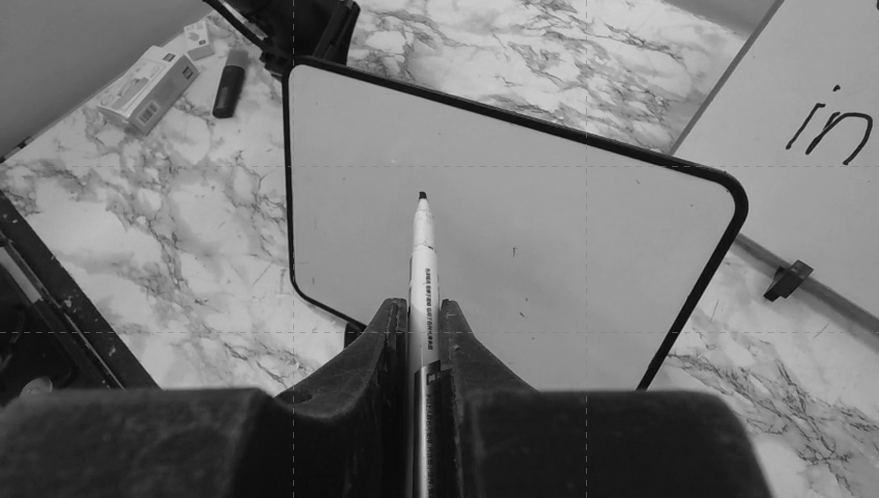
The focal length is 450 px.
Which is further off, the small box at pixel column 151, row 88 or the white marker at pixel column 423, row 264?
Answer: small box
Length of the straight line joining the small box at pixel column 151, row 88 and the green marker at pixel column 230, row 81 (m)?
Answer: 0.092
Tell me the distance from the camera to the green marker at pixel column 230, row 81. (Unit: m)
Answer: 0.559
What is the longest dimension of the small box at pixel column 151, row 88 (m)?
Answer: 0.117
